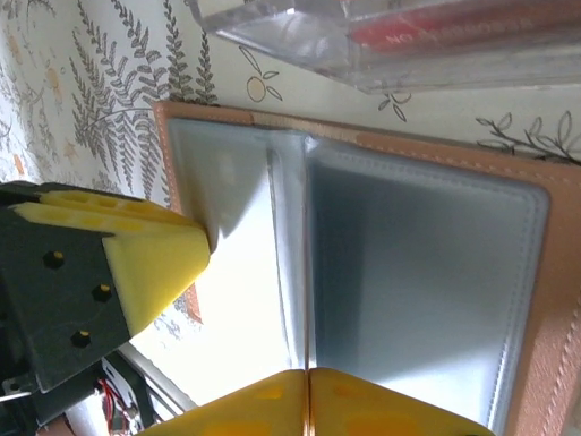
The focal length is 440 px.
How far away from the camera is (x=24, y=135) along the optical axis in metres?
0.346

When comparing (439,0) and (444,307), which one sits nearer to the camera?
(439,0)

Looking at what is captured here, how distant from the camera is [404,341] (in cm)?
12.5

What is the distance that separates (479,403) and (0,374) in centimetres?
15.1

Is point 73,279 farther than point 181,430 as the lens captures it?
Yes

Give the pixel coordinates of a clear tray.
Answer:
(276, 17)

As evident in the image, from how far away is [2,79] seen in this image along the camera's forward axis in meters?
0.336

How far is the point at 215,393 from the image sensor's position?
252 mm

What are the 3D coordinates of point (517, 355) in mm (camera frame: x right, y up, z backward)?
(53, -32, -101)

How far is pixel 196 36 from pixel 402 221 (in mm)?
96

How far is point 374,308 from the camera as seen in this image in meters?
0.130

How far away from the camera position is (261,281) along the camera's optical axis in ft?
0.557

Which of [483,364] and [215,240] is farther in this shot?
[215,240]

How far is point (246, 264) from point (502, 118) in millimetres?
110

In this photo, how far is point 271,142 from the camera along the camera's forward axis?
0.451ft

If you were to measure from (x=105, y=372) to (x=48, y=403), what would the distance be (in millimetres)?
51

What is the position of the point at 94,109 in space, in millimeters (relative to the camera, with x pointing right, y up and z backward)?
(-103, 57, -234)

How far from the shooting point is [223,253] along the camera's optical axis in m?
0.181
